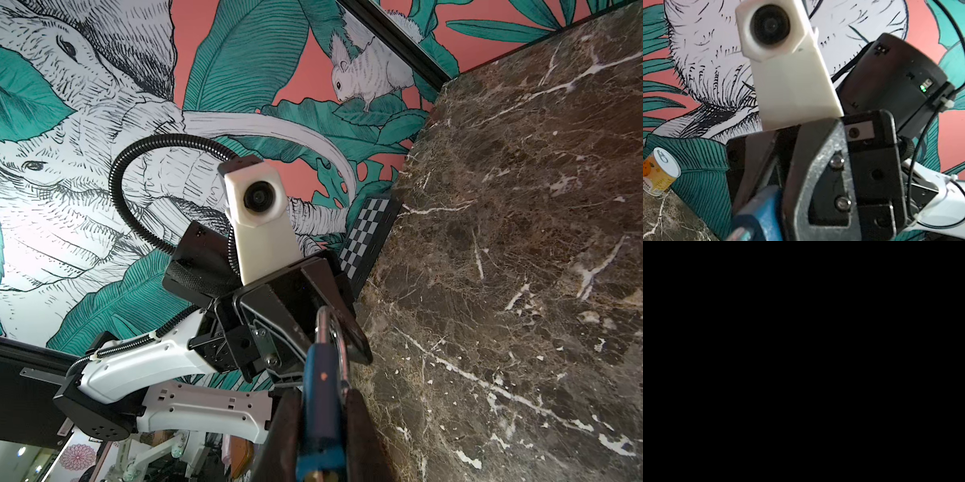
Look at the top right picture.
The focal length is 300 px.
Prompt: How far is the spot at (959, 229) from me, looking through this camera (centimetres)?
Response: Looks like 38.8 centimetres.

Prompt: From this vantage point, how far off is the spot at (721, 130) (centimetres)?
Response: The depth is 70.5 centimetres.

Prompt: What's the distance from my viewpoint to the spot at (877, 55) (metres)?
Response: Somewhere near 0.261 metres.

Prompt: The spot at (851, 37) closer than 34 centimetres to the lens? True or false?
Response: False

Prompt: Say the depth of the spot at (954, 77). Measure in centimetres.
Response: The camera is 74.7 centimetres from the spot at (954, 77).

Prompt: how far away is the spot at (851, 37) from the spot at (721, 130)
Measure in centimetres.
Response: 33.1 centimetres or so.

